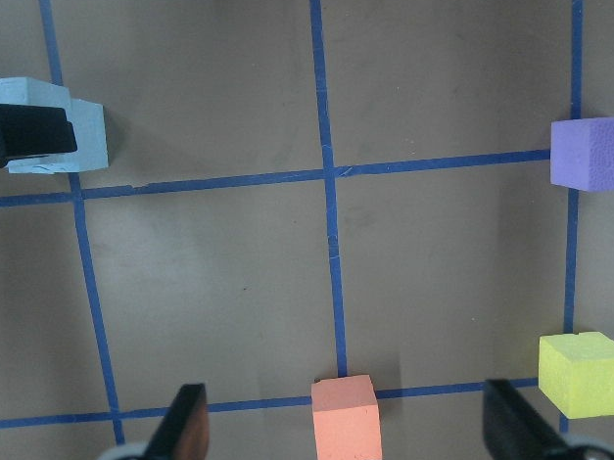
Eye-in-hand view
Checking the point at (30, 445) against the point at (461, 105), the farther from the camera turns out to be the point at (30, 445).
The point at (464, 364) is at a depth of 475 mm.
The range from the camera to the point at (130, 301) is 461 mm.
